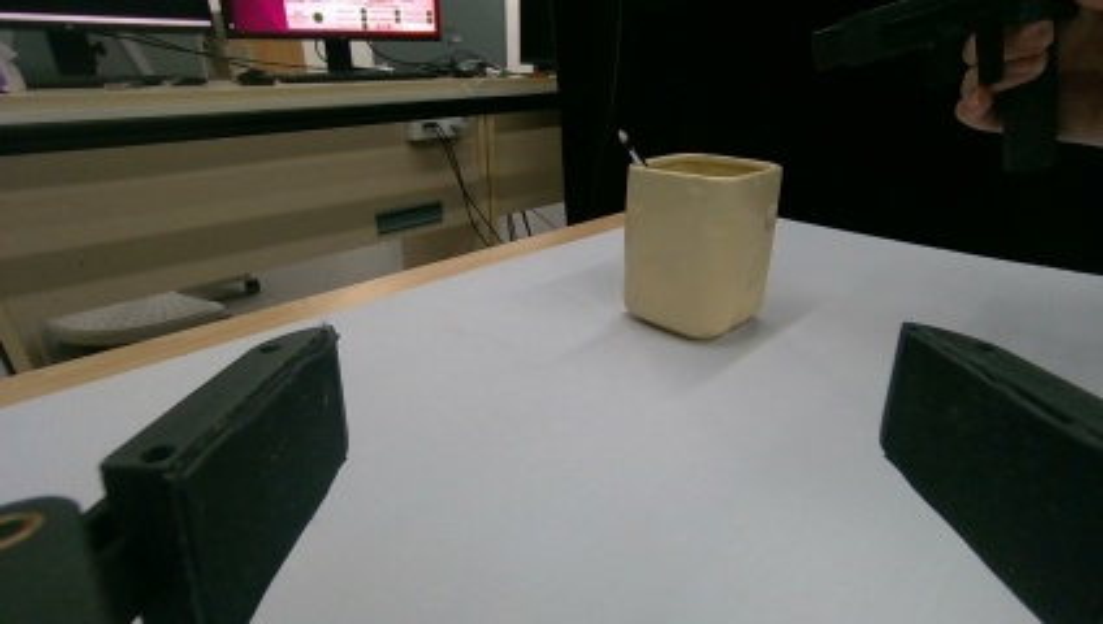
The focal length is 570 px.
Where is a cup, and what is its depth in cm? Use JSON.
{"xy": [703, 240], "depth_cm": 34.4}
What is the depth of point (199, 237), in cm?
128.3
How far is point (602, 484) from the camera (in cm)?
25.2
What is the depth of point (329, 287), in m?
2.102
